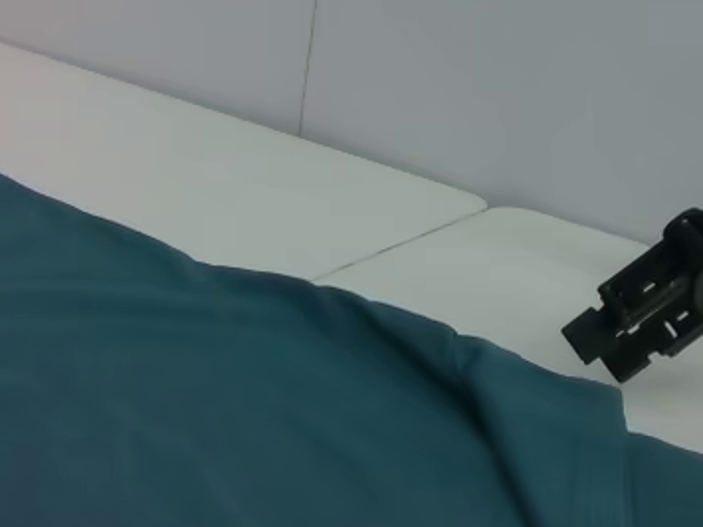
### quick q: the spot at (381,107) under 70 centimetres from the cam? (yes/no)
No

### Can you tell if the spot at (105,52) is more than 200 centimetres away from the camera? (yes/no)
No

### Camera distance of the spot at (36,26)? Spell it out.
One hundred thirteen centimetres

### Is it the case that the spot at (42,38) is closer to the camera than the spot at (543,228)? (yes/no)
No

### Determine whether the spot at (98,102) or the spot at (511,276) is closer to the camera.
The spot at (511,276)

